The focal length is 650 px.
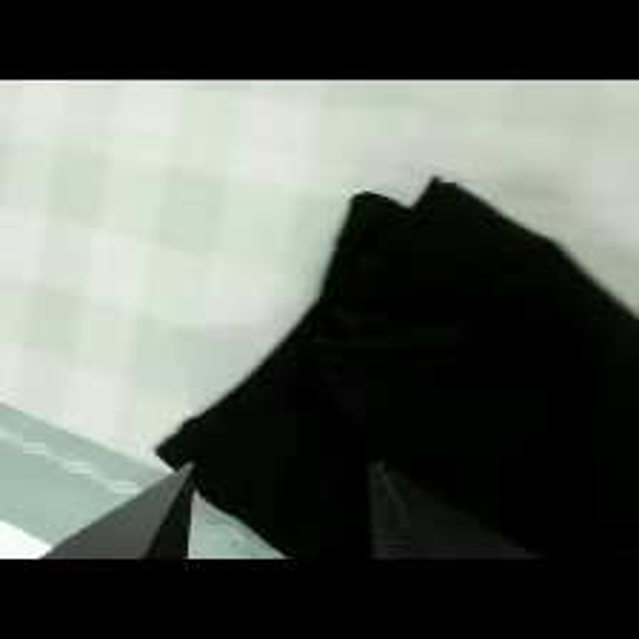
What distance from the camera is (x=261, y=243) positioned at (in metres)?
0.33

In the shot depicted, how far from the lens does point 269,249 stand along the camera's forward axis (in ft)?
1.09

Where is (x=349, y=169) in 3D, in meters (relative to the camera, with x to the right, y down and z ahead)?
(0.034, -0.088, 0.310)

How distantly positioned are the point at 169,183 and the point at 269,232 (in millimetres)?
69

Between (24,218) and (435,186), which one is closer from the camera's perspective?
(435,186)

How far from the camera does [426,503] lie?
16.1 centimetres

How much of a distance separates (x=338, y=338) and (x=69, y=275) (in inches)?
7.08

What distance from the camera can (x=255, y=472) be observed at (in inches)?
13.49

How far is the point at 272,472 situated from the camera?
33.8 centimetres

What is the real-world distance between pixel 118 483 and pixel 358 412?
0.16 metres

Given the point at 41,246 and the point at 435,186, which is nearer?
the point at 435,186

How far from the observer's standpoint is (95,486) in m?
0.40

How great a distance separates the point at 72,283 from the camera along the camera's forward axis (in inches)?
15.58

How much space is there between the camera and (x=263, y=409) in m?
0.34

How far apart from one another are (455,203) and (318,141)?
0.07m

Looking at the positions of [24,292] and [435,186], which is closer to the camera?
[435,186]

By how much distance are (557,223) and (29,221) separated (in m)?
0.30

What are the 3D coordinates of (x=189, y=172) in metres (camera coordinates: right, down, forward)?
(-0.047, -0.098, 0.352)

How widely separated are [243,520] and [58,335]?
0.538 ft

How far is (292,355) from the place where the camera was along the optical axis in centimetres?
32.8

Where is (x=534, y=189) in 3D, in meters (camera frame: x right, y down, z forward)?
(0.107, -0.069, 0.273)
